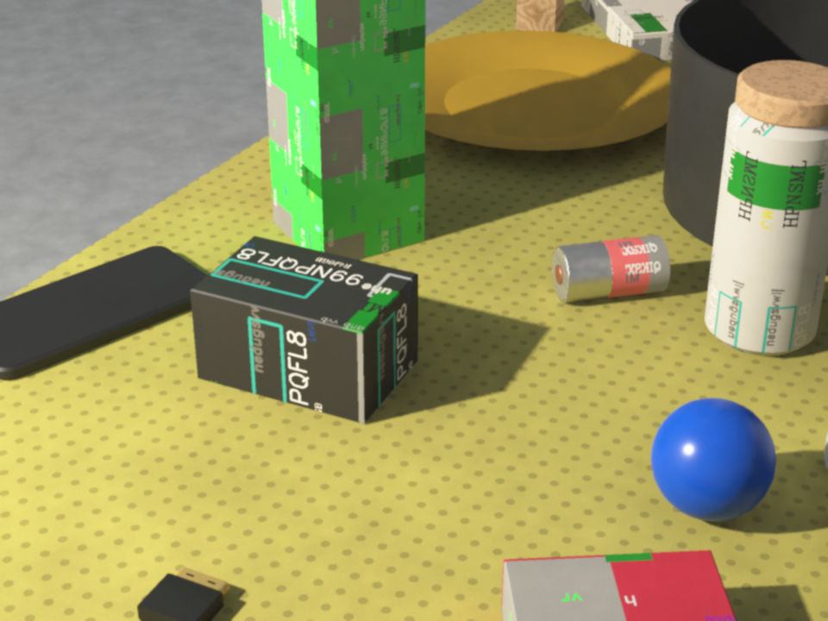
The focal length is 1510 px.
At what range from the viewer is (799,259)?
0.790m

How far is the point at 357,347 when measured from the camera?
0.748 metres

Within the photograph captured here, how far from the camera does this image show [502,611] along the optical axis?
0.650 metres

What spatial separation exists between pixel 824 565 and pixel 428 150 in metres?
0.469

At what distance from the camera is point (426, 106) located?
109.1 cm

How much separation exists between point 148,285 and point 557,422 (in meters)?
0.259

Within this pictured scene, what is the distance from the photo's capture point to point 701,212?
93.0cm

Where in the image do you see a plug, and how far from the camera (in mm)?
(184, 598), 647 mm

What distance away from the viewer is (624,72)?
1.144m

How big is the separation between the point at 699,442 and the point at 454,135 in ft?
1.355

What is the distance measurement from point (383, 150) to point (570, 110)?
25.3 centimetres

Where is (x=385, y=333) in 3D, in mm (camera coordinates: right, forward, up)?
(-15, 769, -12)

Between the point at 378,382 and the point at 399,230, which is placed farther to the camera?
the point at 399,230

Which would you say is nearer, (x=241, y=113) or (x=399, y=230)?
(x=399, y=230)

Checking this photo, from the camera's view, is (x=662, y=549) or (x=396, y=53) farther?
(x=396, y=53)

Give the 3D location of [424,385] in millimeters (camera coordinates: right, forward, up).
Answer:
(6, 802, -40)

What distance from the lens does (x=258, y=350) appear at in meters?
0.778

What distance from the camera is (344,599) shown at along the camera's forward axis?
65.9 centimetres

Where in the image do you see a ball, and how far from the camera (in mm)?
(713,459), 672 mm
